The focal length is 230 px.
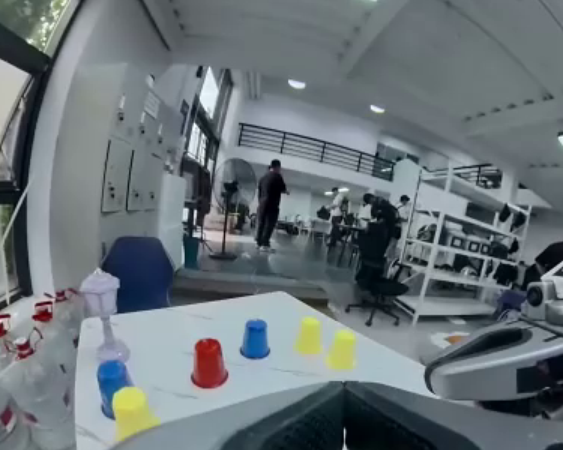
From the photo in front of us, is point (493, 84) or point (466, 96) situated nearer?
point (493, 84)

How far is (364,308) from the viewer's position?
2659 mm

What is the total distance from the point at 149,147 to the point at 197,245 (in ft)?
5.244

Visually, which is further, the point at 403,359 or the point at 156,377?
the point at 403,359

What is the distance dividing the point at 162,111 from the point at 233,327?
1.987 metres

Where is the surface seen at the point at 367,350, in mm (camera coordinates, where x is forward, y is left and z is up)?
(522, -223, -340)

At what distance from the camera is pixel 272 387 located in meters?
0.379

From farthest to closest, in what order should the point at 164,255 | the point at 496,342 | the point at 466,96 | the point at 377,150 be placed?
the point at 377,150, the point at 466,96, the point at 164,255, the point at 496,342

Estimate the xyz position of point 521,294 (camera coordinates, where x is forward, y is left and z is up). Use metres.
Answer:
(1.755, -2.999, -0.758)

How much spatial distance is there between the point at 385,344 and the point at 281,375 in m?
1.872

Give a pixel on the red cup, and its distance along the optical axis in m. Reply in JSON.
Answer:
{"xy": [207, 363], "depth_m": 0.373}

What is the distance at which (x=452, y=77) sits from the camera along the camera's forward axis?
1.906 metres

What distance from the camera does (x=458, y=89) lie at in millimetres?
2032

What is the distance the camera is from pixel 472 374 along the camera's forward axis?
8.7 centimetres

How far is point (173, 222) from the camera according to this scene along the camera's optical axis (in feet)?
7.928

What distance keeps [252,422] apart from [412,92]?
343.4cm

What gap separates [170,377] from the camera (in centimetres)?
38.2

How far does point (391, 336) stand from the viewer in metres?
1.931
